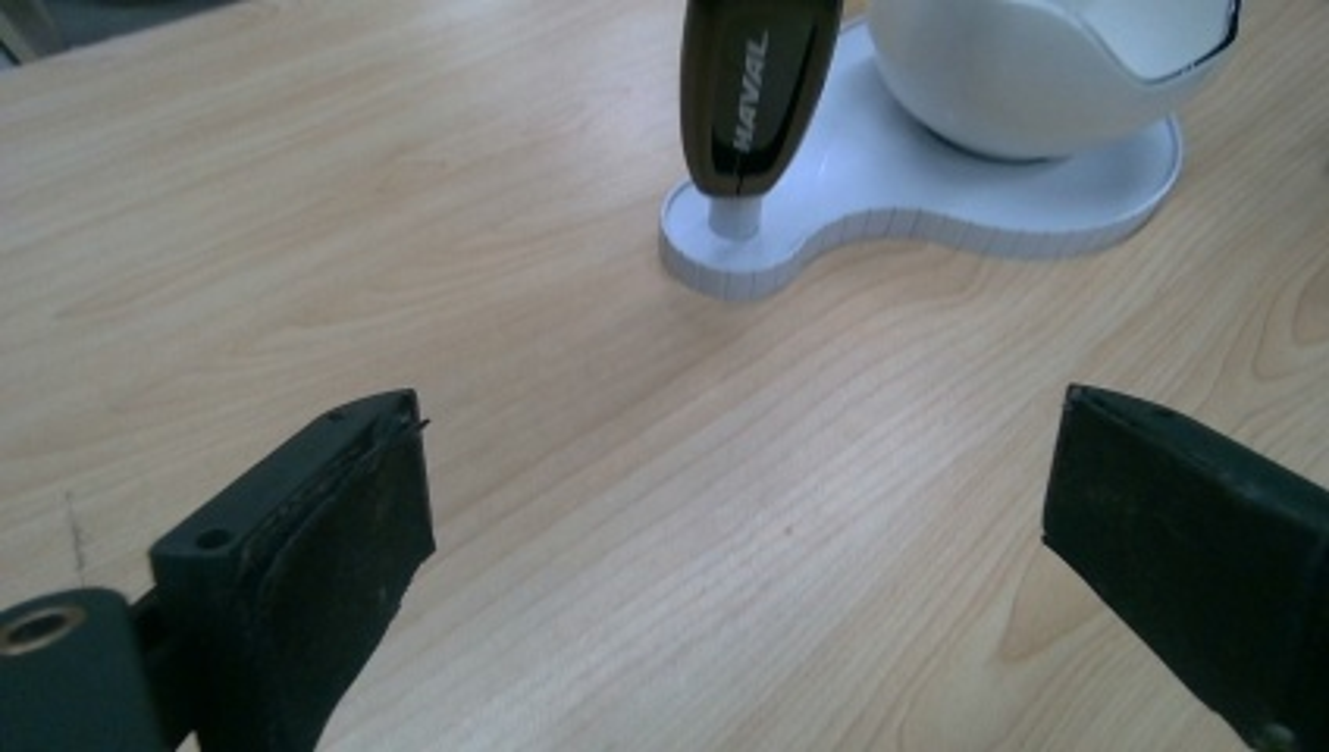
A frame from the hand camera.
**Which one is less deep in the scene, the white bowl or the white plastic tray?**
white bowl

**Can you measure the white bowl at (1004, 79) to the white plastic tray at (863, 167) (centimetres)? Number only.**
6.2

